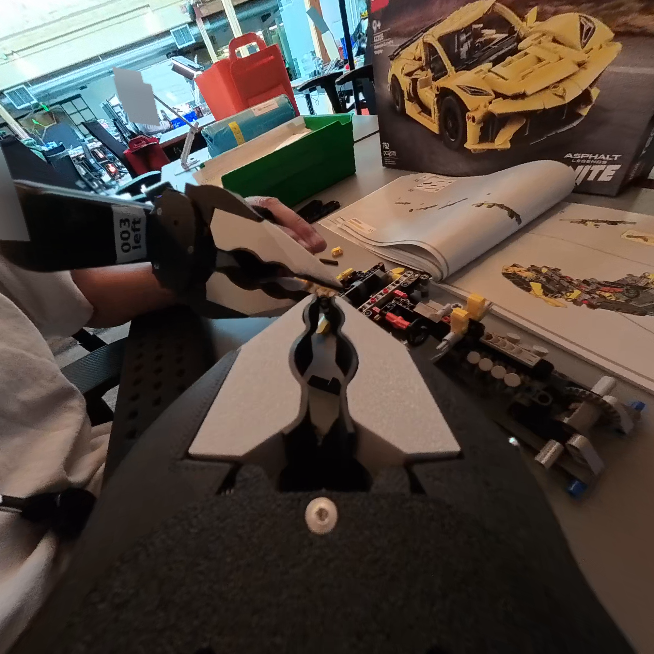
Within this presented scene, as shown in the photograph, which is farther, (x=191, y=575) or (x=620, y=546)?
(x=620, y=546)

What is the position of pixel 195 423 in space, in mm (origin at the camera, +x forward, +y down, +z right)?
(71, 25, -34)

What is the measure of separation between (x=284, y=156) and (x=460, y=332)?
0.468 meters

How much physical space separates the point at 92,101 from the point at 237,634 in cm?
668.9

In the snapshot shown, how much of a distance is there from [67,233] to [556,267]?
36.7cm

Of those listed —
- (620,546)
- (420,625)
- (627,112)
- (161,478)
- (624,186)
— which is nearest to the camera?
(420,625)

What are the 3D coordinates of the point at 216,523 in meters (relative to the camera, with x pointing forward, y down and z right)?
(0.049, 0.035, -0.020)

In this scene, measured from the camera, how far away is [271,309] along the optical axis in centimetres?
17.6

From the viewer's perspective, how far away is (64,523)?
7.12 inches

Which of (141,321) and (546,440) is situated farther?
(141,321)

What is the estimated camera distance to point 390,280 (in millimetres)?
281

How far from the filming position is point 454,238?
271mm

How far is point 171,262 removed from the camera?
20.7cm

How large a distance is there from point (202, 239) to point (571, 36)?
396 millimetres

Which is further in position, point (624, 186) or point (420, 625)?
point (624, 186)

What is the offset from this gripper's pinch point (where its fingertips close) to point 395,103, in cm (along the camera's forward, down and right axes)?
(30.7, -35.9, 11.5)

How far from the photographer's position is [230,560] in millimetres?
44

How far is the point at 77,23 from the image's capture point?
3.914 metres

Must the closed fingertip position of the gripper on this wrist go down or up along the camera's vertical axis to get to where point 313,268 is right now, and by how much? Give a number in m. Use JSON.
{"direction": "up", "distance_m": 0.020}

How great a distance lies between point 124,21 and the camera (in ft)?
13.420

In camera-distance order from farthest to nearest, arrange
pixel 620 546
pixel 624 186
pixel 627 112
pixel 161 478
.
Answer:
1. pixel 624 186
2. pixel 627 112
3. pixel 620 546
4. pixel 161 478

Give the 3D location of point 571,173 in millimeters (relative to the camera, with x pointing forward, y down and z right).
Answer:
(295, -165, 263)

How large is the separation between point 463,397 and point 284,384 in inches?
2.02

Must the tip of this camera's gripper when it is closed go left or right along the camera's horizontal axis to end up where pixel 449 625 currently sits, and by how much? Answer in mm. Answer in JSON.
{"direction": "right", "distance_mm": 18}

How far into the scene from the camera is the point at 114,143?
250.4 centimetres

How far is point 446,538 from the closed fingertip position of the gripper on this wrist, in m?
0.119

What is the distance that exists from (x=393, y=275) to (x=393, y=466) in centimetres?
23.3
